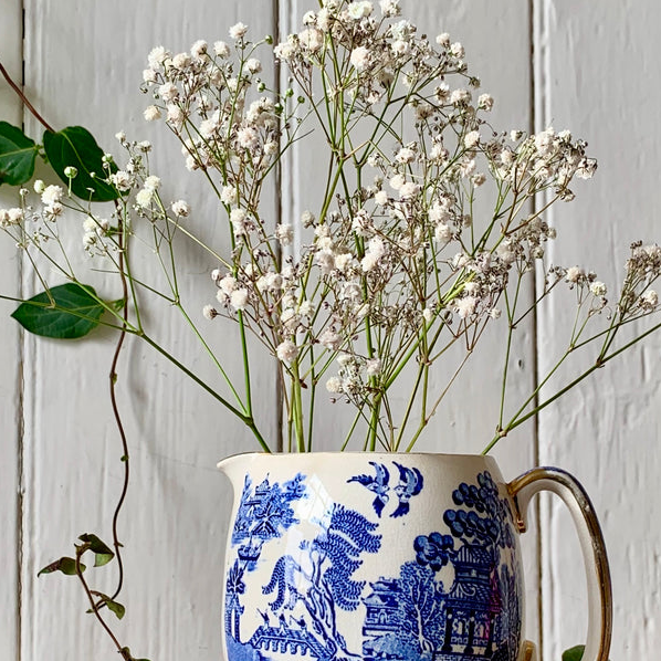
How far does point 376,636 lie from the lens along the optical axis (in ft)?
1.83

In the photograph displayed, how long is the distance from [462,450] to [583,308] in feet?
0.52

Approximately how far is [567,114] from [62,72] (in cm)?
43

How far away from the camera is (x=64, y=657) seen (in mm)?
919

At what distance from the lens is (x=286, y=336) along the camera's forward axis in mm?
609

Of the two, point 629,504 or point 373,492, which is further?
point 629,504

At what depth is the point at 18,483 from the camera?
0.94 meters

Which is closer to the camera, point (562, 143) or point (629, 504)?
point (562, 143)

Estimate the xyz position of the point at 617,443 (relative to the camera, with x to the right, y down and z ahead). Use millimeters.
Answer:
(241, 95, 933)

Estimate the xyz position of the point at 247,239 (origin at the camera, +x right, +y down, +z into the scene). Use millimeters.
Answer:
(-45, -49, 617)

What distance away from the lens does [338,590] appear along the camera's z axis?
0.56 meters

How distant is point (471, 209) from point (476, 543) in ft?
1.00

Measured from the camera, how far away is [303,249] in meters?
0.90

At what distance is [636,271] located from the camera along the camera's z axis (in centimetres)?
69

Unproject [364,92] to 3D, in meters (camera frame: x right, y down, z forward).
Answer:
(0.02, -0.14, 0.68)

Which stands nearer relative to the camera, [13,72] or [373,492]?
[373,492]

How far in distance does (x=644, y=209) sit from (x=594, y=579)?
1.43ft

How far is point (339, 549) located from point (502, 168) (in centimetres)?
25

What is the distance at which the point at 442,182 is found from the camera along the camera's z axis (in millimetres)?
798

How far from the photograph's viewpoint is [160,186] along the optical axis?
96 cm

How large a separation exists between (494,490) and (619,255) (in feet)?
1.32
